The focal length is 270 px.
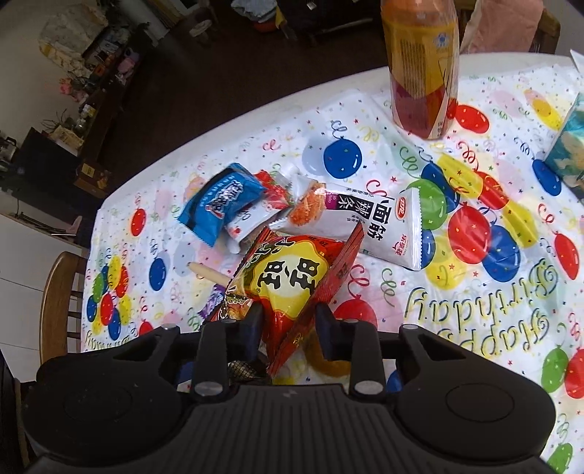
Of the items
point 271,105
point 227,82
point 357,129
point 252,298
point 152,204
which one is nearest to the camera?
point 252,298

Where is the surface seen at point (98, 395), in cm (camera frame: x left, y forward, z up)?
(4.4, 4.4, -3.5)

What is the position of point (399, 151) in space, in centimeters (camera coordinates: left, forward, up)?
(-11.4, 25.4, 9.4)

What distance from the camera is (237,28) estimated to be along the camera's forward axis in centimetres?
198.3

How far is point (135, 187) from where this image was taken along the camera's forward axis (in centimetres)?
42.6

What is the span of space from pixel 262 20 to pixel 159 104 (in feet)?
3.75

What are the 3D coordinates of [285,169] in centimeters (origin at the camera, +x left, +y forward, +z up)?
(0.3, 30.4, 8.4)

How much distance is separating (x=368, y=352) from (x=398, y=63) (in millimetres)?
229

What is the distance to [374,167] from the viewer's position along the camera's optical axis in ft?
0.87

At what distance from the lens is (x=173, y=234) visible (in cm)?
34.7

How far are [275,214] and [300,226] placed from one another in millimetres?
48

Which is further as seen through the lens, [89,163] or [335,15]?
[89,163]

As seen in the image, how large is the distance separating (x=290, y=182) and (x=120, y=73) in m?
3.53

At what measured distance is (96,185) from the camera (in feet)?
5.83

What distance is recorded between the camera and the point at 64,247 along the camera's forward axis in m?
1.52

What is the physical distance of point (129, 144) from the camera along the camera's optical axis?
1956mm

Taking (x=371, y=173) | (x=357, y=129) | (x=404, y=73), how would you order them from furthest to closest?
1. (x=357, y=129)
2. (x=371, y=173)
3. (x=404, y=73)

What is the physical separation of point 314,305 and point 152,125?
7.538 feet

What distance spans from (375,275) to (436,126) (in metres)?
0.16

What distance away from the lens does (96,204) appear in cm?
187.6

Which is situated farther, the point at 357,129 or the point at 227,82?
the point at 227,82

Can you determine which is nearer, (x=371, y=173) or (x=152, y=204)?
(x=371, y=173)

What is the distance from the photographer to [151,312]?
0.32m
